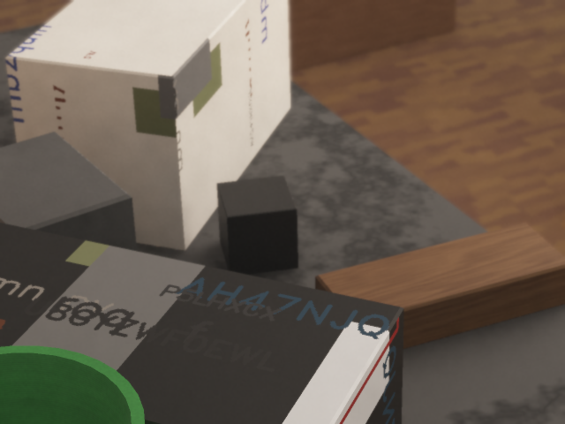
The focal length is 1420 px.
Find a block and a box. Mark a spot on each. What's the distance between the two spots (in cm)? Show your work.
Block: at (258, 225), depth ~ 52.4 cm
Box: at (158, 97), depth ~ 51.7 cm
Gap in the image plane ~ 5.9 cm
Depth gap = 52.4 - 51.7 = 0.7 cm
Straight-line distance = sqrt(gap in the image plane**2 + depth gap**2) = sqrt(5.9**2 + 0.7**2) = 5.9 cm
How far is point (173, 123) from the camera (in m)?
0.521
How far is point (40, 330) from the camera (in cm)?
37.7
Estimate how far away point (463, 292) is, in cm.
48.9
